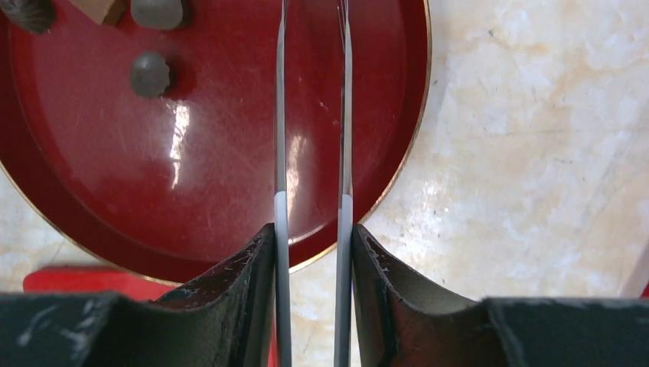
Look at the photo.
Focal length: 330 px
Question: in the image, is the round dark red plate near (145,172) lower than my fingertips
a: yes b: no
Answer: b

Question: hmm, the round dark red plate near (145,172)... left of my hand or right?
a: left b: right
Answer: a

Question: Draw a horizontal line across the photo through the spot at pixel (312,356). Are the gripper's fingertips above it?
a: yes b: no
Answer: a

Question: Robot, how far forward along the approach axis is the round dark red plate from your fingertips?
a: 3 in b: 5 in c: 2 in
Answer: a

